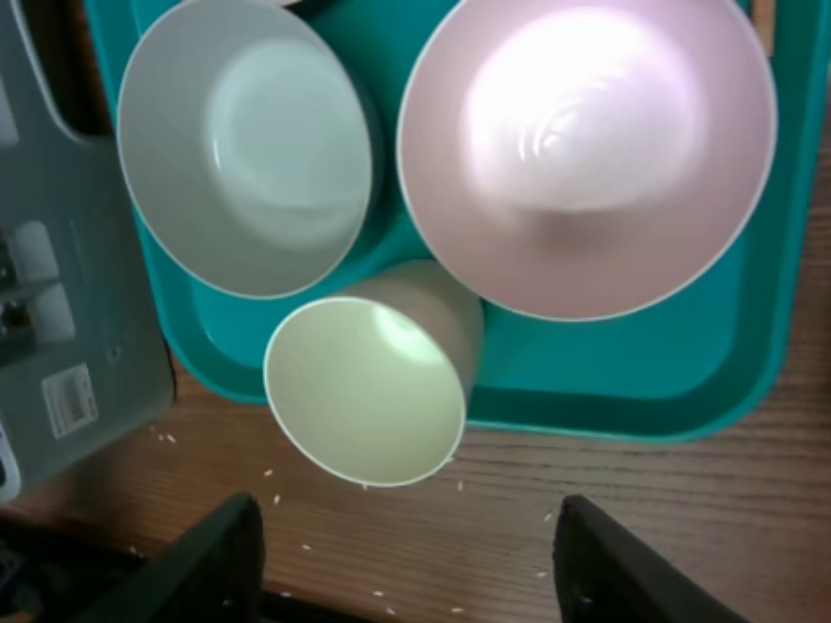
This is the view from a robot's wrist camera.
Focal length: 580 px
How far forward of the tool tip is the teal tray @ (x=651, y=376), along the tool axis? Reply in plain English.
The axial distance from the jaws to the teal tray @ (x=651, y=376) is 147 mm.
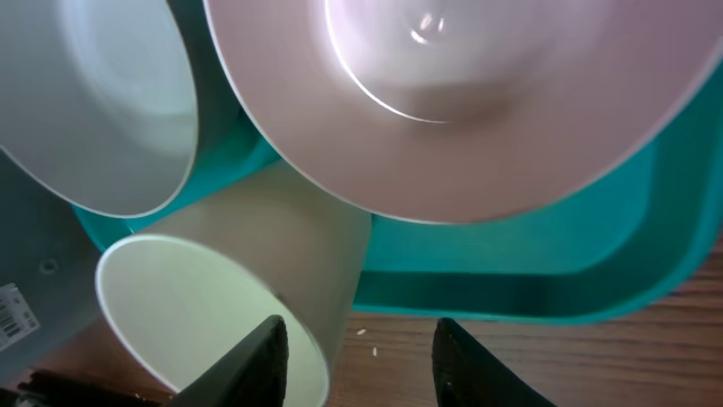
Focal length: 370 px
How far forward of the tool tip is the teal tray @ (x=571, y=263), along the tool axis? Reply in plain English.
The axial distance from the jaws to the teal tray @ (x=571, y=263) is 57 mm.
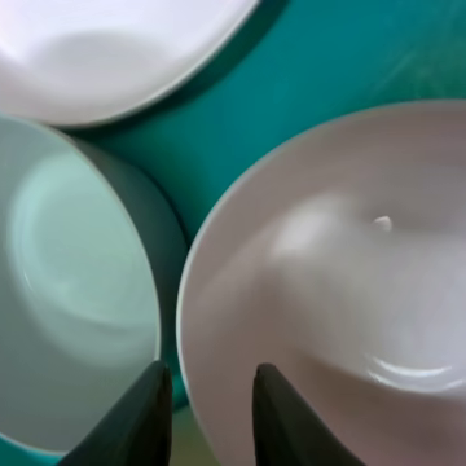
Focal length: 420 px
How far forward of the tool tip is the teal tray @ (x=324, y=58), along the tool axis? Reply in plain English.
The axial distance from the jaws to the teal tray @ (x=324, y=58) is 71 mm.
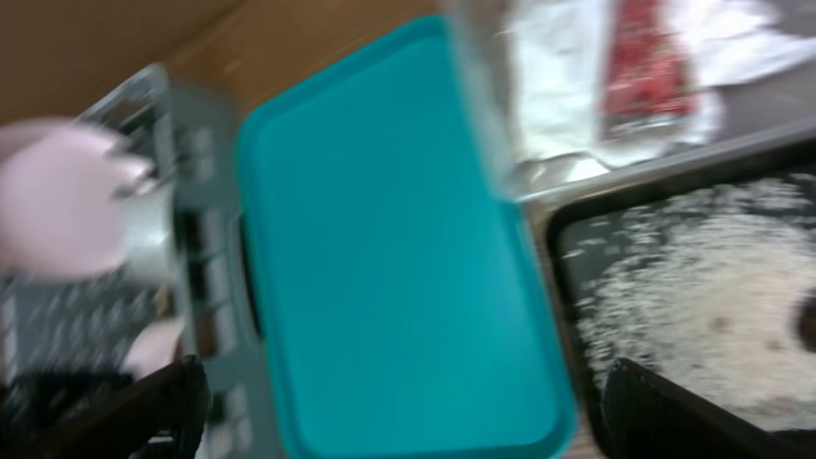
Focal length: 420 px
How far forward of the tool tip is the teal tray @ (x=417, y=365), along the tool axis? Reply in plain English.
The axial distance from the jaws to the teal tray @ (x=417, y=365) is 228 mm.
